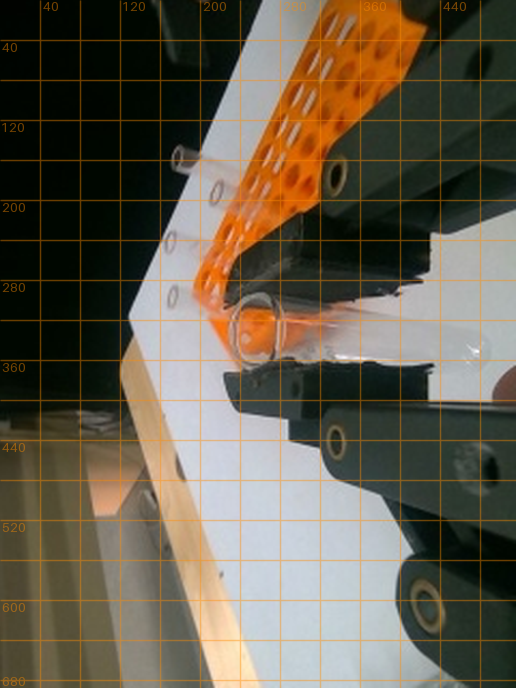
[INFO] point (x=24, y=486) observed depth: 161 centimeters.
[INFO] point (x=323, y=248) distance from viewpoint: 8 centimeters.
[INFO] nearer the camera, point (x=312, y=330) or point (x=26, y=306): Point (x=312, y=330).
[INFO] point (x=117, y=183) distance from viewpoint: 116 centimeters.
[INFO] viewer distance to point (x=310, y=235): 8 centimeters.
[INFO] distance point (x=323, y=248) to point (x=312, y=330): 2 centimeters.
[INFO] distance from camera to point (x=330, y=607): 31 centimeters.
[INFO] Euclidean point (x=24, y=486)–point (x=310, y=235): 182 centimeters.
